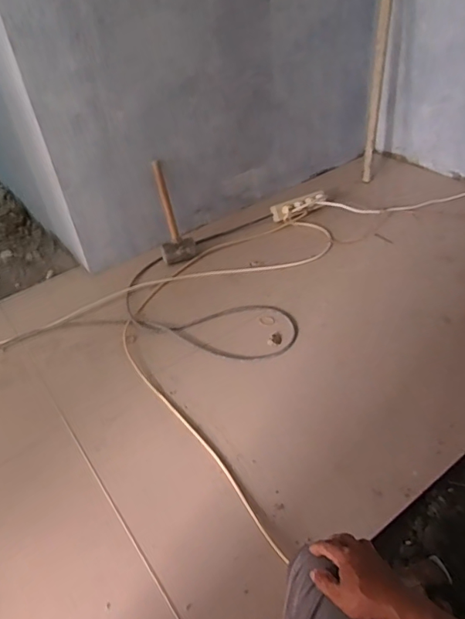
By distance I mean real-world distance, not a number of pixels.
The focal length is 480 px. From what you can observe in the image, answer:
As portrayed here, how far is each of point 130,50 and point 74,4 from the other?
6.36 inches

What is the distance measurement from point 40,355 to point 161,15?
3.037ft

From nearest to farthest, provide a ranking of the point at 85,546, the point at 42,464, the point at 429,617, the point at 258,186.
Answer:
the point at 429,617
the point at 85,546
the point at 42,464
the point at 258,186

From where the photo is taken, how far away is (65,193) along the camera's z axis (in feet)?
4.43

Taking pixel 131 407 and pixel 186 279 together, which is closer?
pixel 131 407

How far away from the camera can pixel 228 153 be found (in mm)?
1598

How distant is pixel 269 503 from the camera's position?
0.88 m

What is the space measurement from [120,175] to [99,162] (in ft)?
0.24

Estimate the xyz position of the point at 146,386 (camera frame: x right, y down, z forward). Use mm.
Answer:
(-201, 179, 1121)

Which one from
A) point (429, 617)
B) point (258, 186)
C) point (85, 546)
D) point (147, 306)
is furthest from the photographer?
point (258, 186)

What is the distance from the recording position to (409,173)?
187.0cm

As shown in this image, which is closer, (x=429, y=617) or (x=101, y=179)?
(x=429, y=617)

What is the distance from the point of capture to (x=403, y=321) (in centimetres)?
118.6

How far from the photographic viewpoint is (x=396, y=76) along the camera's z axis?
1.75 m

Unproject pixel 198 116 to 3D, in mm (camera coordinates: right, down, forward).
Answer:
(-104, -588, 1461)

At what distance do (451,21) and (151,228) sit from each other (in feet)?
3.71

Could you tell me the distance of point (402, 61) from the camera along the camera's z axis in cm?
170.8

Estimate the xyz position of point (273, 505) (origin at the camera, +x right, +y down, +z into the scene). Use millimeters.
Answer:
(76, 358, 880)

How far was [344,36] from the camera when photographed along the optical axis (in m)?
1.55

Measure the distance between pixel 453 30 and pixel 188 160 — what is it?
0.92 m

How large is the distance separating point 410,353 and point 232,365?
0.41 meters

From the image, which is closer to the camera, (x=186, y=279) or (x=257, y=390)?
(x=257, y=390)

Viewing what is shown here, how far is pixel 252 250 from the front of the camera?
149.2 cm
